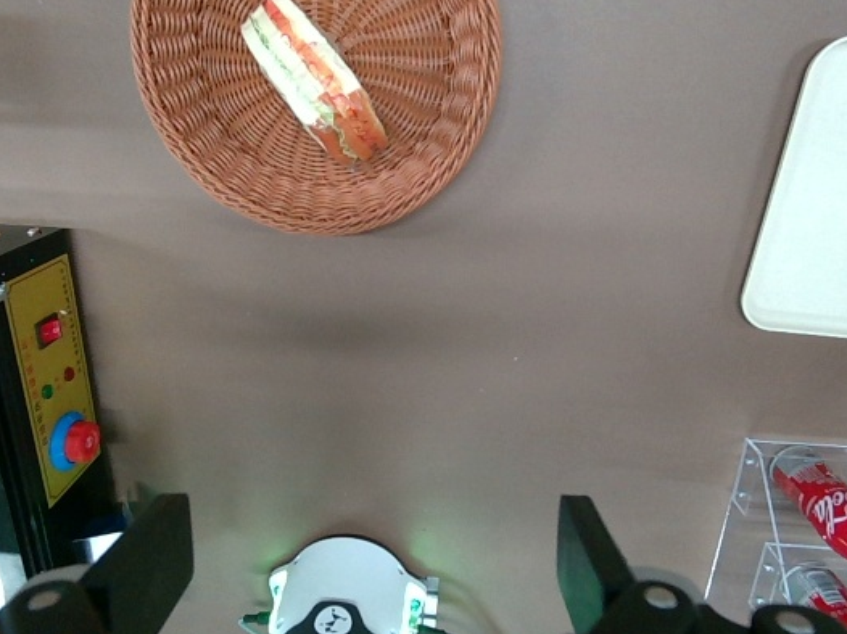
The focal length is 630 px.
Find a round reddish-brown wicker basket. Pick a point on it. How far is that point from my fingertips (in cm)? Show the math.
Where the fingertips would meet: at (379, 504), depth ~ 16.3 cm
Round reddish-brown wicker basket: at (438, 121), depth ~ 54.0 cm
Forward = object depth - fingertip depth = 54.0 - 16.3 = 37.7 cm
Right of the fingertips ~ 2.3 cm
Down from the fingertips ~ -21.1 cm
Total distance = sqrt(forward**2 + right**2 + down**2) = sqrt(37.7**2 + 2.3**2 + (-21.1)**2) = 43.3 cm
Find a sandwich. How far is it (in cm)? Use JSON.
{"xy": [313, 76], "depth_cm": 44.3}
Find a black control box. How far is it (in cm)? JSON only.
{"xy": [42, 377], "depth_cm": 57.1}
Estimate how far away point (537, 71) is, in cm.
53.6
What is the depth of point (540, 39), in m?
0.53
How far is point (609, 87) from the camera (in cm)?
53.8
